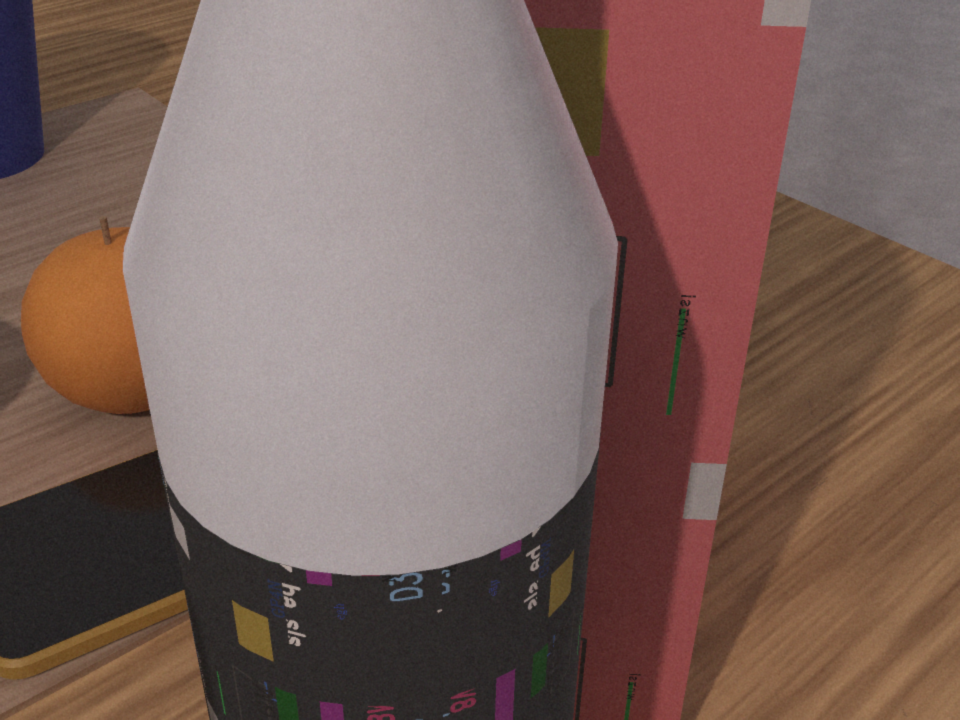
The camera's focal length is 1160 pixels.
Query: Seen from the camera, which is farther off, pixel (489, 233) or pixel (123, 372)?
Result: pixel (123, 372)
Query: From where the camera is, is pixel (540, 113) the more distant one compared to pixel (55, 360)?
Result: No
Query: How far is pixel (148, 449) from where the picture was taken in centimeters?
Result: 42.0
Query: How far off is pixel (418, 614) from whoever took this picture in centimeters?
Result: 17.7
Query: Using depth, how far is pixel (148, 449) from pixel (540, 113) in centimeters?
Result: 30.0
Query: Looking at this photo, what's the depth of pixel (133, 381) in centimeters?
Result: 40.5
